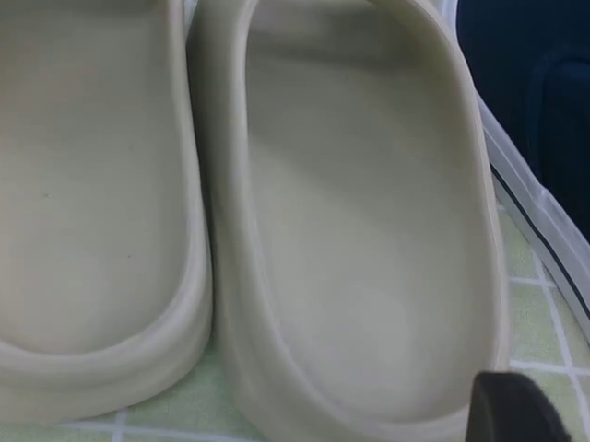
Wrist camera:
How far into the scene is the spot at 183,297, counting from the camera? A rough figure will do. Write numbers in words. two hundred sixty-two millimetres
Which is the closer of the two, the spot at 58,385 or the spot at 199,6? the spot at 58,385
Give me the range from the camera to the spot at 250,401. A rough figure will do. Write numbers in words. two hundred sixty-six millimetres
Say how far the spot at 454,206 is from the spot at 437,152. A rough figure will do. Write numbers in words. twenty-four millimetres
depth from camera for the spot at 454,206
A rough figure will do. Write numbers in words. three hundred sixteen millimetres
What depth does the camera see the spot at 437,152 at? A rough figure will do. Write numbers in words. three hundred twenty-seven millimetres
